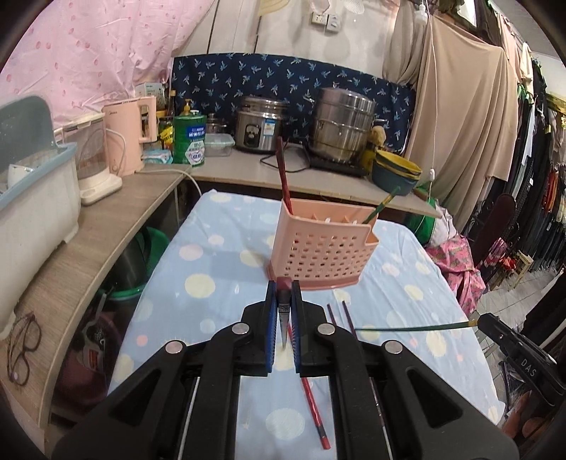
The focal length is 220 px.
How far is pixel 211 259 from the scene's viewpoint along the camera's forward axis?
394 millimetres

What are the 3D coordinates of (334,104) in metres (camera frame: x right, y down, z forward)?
(0.209, -0.513, 0.770)

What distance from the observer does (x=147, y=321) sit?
0.26 m

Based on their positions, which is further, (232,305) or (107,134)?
(107,134)

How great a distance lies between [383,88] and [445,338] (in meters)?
1.28

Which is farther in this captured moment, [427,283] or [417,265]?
[417,265]

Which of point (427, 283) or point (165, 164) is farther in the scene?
point (165, 164)

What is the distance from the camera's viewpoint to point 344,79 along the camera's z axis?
973 millimetres

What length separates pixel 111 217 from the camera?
37.4 cm

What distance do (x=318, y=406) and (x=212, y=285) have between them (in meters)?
0.26

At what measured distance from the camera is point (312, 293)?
1.248 ft

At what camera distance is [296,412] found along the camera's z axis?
0.20m

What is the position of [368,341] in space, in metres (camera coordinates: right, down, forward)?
(0.140, 0.186, 0.309)

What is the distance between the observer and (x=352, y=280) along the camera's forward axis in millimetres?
415

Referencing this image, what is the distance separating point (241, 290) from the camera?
0.35 metres

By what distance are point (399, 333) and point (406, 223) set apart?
828 mm

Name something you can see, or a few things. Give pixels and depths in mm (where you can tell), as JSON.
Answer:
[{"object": "green chopstick", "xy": [381, 206]}, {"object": "blue-clothed table", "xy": [219, 269], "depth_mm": 381}, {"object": "pink perforated utensil holder", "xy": [324, 243], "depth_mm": 328}, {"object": "dark red chopstick", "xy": [283, 311]}, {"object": "wooden counter", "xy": [117, 212], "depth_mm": 391}, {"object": "white dish rack", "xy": [32, 198]}]

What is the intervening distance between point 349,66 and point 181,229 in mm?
1311
